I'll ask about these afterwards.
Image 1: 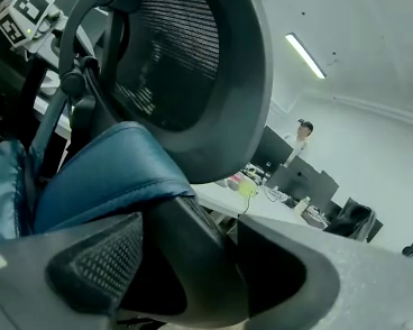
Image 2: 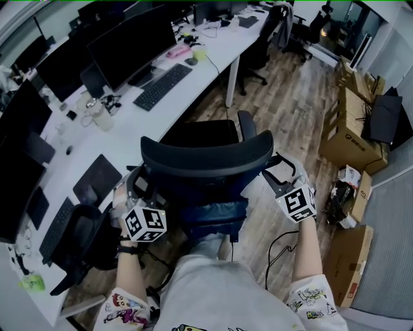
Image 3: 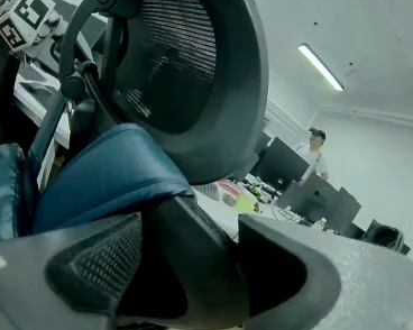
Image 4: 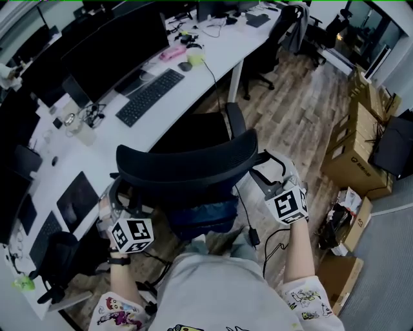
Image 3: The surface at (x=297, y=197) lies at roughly 1.39 m from the camera.
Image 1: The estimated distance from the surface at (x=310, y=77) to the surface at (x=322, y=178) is 3.22 m.
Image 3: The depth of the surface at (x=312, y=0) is 1.52 m.
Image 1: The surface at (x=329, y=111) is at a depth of 3.09 m.
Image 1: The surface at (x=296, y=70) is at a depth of 3.41 m.
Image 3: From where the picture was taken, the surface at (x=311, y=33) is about 2.12 m away.
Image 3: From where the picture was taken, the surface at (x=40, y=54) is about 0.18 m away.
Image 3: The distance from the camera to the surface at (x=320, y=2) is 1.49 m.
